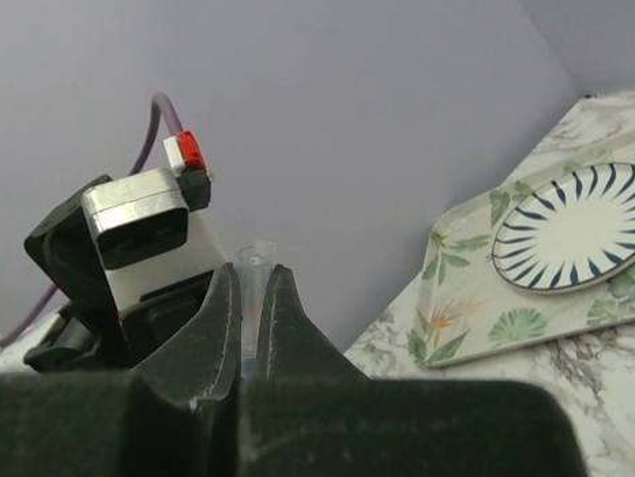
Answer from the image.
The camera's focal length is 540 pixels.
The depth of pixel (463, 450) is 3 cm.
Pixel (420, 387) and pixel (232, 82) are 74 cm apart.
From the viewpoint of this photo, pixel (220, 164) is 75 cm away.
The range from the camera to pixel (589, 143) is 77 cm.
